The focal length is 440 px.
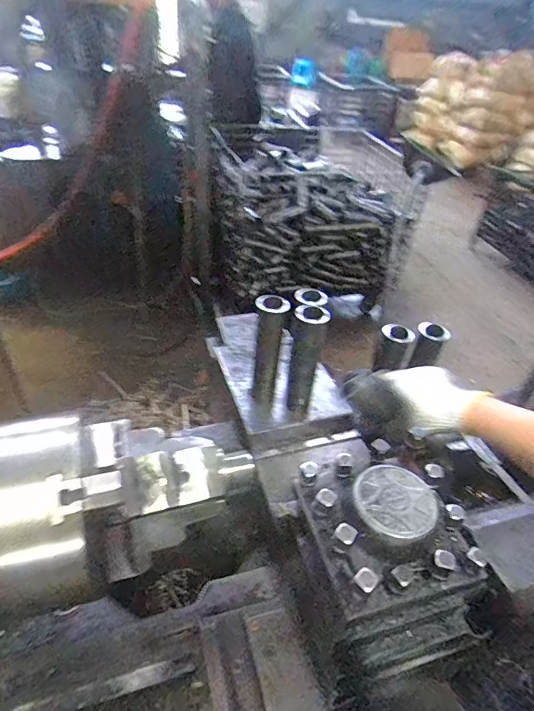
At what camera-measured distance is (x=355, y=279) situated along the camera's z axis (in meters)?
2.354

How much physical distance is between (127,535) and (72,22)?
93.24 inches

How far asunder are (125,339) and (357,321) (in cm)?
132.6

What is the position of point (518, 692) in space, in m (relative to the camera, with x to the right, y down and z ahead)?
(0.286, 0.383, 0.503)

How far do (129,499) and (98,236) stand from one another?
6.799 feet

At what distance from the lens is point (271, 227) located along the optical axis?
2081 millimetres

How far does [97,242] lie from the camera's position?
2249mm

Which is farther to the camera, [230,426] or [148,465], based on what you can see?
[230,426]

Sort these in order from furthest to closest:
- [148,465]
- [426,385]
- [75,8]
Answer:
[75,8], [426,385], [148,465]

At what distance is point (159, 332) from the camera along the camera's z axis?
219.3 centimetres

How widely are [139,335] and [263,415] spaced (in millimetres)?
1586

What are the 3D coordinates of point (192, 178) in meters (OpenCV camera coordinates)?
(-0.353, -0.846, 2.110)

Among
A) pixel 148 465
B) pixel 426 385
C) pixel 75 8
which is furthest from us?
pixel 75 8

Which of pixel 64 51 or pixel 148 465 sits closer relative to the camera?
pixel 148 465

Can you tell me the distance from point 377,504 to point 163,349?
1.856 meters

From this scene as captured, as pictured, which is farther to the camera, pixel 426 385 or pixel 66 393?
pixel 66 393

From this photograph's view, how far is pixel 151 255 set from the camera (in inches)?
88.30

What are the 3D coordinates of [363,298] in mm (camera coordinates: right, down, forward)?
(533, -317, 2446)

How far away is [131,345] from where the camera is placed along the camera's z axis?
86.30 inches

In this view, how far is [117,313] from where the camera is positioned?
224.5 centimetres

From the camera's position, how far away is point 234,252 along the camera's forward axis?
7.109 feet

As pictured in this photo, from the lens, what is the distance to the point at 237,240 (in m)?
2.127

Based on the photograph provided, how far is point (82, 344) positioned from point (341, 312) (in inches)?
55.67
